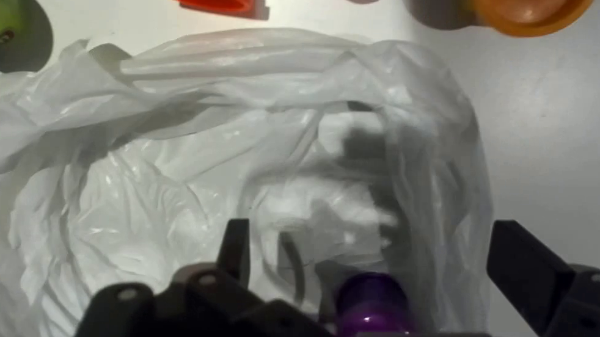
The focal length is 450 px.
The scene depth at the spot at <424, 70> is 21.0 centimetres.
Seen from the camera, of the spot at <137, 305> and the spot at <90, 138> the further one is the spot at <90, 138>.
Comparing the spot at <203, 286> with the spot at <47, 171>, the object at greater depth is the spot at <47, 171>.
The spot at <489, 135> appears at a camera distance of 26.6 centimetres.
The direct distance between the spot at <489, 135> and the spot at <424, 70> works out to 8.2 centimetres.
The spot at <414, 288> appears at a camera distance of 28.3 centimetres.
